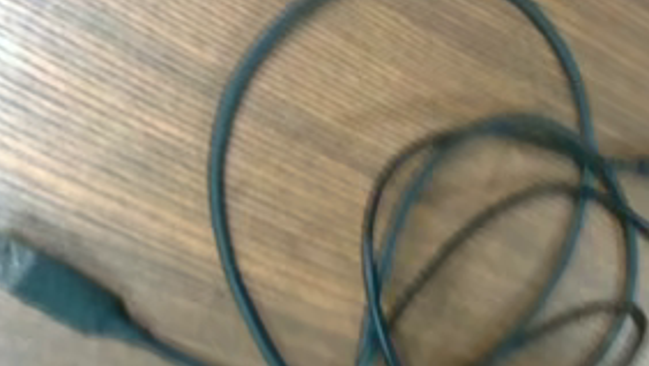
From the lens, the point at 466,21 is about 250 millimetres away.
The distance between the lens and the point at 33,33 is 227 millimetres.
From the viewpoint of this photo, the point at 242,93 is 237 millimetres away.
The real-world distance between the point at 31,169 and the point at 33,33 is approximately 37 millimetres.
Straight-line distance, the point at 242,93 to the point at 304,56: 22 millimetres.
